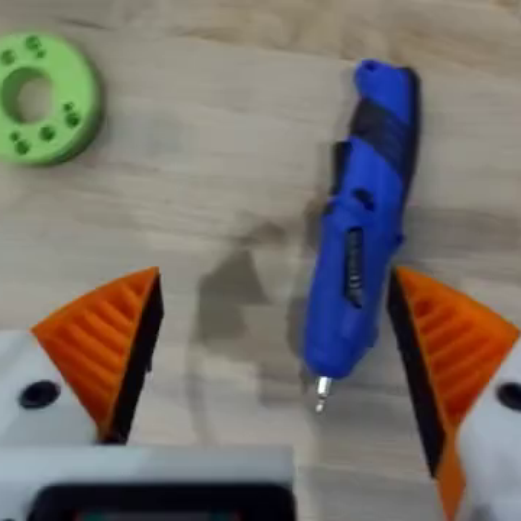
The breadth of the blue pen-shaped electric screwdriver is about 49 millimetres.
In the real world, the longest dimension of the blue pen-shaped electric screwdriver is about 199 millimetres.
